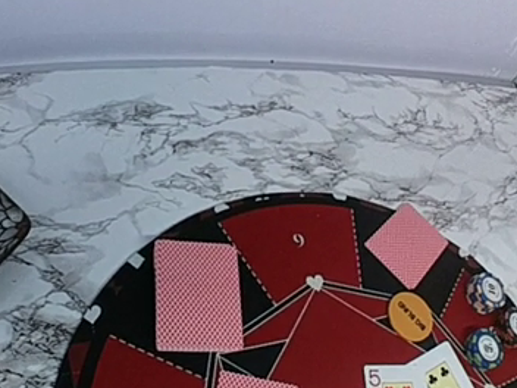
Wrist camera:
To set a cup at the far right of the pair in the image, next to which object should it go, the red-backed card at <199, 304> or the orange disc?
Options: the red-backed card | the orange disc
the orange disc
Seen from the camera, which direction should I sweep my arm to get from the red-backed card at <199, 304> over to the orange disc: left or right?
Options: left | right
right
